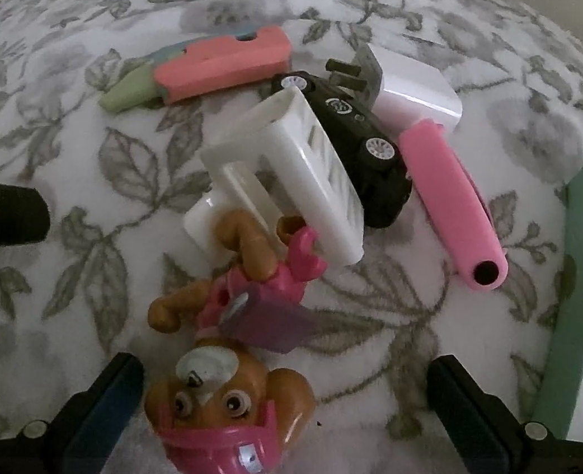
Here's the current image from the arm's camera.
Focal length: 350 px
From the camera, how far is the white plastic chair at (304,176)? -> 0.088 meters
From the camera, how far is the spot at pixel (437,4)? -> 0.228 meters
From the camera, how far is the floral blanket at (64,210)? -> 0.133 meters
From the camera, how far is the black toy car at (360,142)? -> 0.109 meters
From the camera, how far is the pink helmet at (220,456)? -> 0.066 meters
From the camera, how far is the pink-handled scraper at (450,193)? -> 0.092 meters
